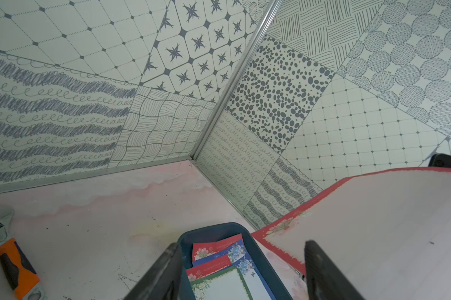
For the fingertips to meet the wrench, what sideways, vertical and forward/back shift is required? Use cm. left by 34 centimeters, down by 23 centimeters and forward by 12 centimeters
